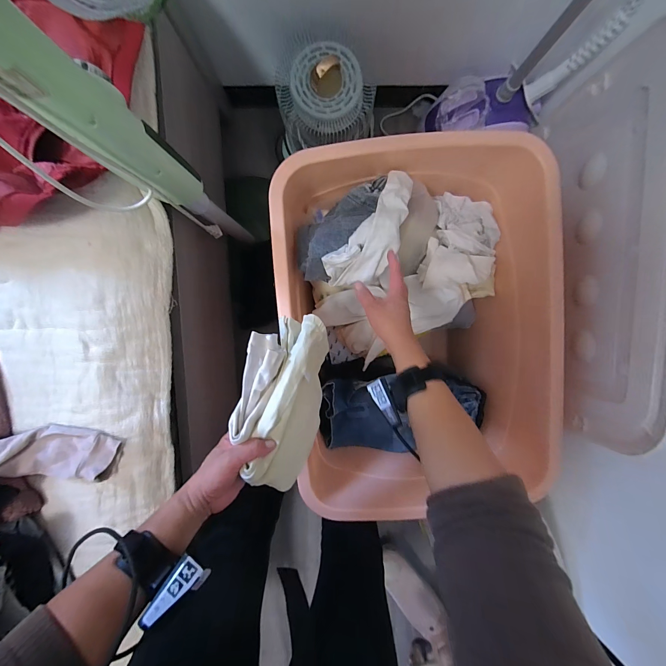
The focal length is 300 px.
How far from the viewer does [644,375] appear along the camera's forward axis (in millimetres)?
518

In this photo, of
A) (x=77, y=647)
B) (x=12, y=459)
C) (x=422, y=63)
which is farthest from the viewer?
(x=422, y=63)

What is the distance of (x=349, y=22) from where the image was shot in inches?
29.62

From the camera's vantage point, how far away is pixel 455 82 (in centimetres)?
78.6

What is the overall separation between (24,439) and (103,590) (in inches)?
13.24

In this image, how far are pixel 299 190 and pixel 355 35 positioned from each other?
1.693 ft

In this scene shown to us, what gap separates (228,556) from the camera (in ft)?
1.846

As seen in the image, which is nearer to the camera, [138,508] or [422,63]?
[138,508]

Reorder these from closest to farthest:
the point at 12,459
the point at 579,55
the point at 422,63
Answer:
the point at 12,459
the point at 579,55
the point at 422,63

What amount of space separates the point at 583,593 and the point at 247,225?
1.378m

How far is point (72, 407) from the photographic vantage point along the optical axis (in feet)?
1.620

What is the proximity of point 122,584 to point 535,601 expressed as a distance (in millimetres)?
378

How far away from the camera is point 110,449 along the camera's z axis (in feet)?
1.615

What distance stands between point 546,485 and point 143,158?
891 mm

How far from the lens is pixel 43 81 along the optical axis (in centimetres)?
24.4

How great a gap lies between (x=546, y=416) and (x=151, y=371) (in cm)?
76.5

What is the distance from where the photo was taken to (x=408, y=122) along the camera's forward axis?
0.970 metres

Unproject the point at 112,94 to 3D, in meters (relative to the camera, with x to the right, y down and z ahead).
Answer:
(-0.225, -0.245, 0.307)

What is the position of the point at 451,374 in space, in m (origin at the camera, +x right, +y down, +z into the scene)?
(0.346, 0.122, 0.874)

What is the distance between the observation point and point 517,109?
0.747 metres

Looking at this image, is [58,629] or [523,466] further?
[523,466]

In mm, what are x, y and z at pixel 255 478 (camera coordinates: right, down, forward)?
(-103, 194, 398)
